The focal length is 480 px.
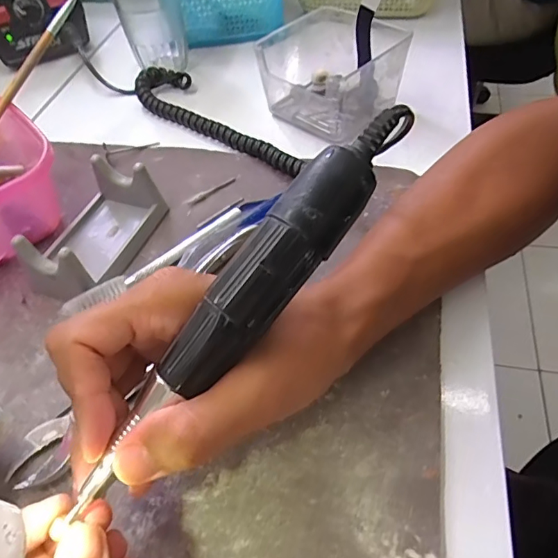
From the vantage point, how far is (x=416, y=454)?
0.23 m

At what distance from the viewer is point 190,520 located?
21.9 cm

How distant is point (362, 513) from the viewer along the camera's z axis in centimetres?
21.6

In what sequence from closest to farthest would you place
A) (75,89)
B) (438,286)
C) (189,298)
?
(189,298), (438,286), (75,89)

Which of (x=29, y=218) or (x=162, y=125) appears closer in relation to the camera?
(x=29, y=218)

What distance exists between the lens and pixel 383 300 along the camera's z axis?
9.13 inches

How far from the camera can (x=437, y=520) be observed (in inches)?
8.32

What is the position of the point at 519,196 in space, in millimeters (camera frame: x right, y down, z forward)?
(135, -46, 271)

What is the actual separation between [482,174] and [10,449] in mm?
295

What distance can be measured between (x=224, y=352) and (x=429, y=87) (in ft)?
1.19

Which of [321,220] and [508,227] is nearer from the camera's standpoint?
[321,220]

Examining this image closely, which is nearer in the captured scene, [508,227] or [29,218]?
[508,227]

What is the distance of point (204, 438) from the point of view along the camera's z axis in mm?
159

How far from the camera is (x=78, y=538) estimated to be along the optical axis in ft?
0.56

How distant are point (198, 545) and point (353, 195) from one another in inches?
6.48

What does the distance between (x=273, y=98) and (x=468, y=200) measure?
21.6 centimetres

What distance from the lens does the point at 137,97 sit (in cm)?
45.2

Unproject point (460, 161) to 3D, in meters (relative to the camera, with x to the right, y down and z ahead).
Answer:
(0.109, -0.071, 0.291)

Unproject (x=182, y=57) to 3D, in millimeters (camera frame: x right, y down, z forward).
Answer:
(-98, -223, 486)

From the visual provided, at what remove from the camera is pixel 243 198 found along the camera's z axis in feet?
1.17

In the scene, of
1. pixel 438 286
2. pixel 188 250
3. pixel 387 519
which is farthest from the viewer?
pixel 188 250

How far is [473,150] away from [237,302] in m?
0.20

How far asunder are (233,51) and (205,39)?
37 mm
